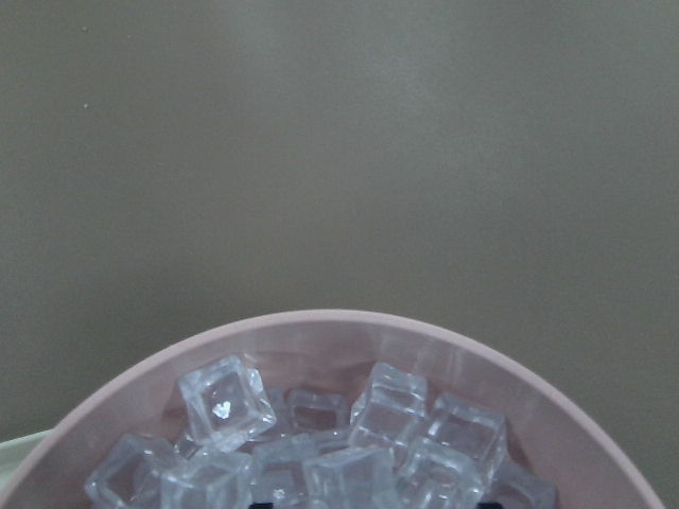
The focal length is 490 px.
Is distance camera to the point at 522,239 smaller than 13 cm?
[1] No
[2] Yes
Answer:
1
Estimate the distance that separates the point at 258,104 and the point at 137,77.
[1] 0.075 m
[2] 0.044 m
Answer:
1
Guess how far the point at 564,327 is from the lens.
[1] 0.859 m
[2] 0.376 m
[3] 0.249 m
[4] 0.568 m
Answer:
3
